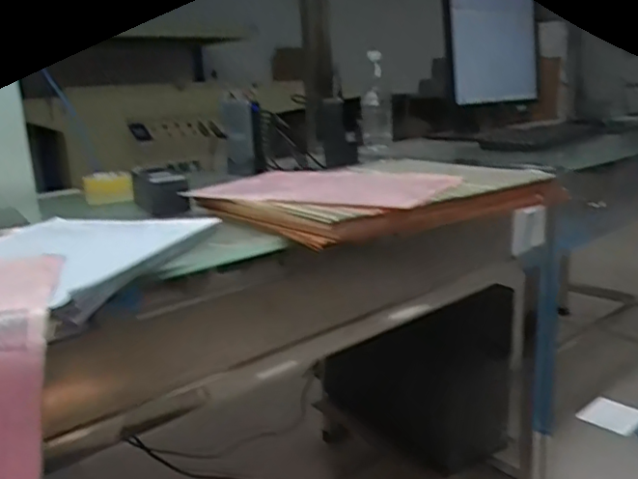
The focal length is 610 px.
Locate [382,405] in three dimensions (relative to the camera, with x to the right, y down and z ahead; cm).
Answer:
(15.8, 41.0, 151.8)

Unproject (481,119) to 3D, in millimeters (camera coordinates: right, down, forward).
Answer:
(423, -313, 1599)

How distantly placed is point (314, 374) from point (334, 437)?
168 millimetres

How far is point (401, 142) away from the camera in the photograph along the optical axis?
148.2cm

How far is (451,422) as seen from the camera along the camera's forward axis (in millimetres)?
1403

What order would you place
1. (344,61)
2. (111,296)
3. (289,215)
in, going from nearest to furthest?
(111,296), (289,215), (344,61)

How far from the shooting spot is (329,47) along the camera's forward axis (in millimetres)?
1314

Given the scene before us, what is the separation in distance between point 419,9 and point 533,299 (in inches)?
28.72

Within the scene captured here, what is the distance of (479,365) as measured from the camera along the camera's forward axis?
55.02 inches

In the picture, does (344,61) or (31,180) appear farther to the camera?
(344,61)

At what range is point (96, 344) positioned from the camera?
0.534m

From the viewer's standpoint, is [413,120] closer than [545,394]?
No

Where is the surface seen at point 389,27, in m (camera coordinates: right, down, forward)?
(0.159, -0.477, 1.380)

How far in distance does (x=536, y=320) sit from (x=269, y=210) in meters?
0.602

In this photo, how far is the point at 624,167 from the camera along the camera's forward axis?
44.18 inches

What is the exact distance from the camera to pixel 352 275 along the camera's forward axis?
2.451ft

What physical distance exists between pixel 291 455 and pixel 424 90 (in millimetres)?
950

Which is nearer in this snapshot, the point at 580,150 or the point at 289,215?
the point at 289,215

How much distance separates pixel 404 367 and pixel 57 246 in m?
1.056

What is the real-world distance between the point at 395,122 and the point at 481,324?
19.83 inches

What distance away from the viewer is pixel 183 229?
0.662 m

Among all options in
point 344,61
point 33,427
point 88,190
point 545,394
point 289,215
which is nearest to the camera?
point 33,427

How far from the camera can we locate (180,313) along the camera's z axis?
1.916 ft
